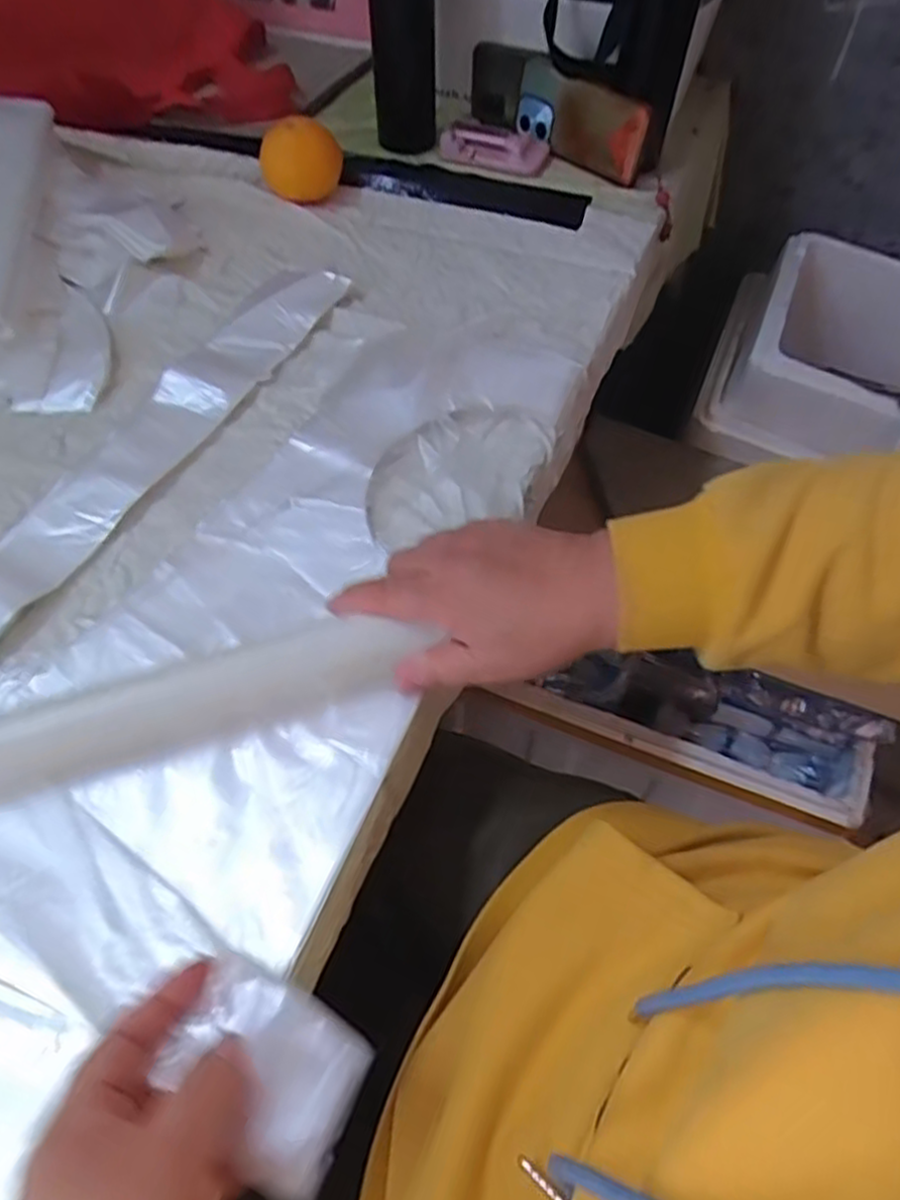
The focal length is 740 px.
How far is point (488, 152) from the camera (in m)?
0.764
